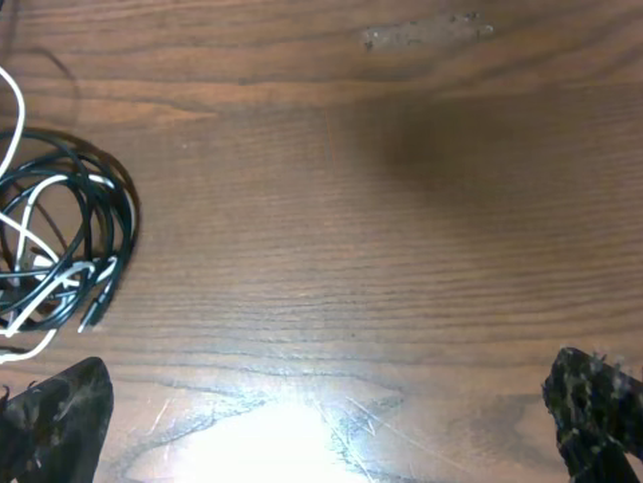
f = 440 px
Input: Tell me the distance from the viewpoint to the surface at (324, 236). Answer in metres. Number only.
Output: 0.273
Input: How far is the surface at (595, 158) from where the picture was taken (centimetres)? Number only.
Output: 26.0
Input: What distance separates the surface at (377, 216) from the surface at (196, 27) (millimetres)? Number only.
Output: 178
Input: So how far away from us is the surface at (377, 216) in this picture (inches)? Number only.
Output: 10.6
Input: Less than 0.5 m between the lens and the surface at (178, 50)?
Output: Yep
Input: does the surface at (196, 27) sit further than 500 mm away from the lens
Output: Nope
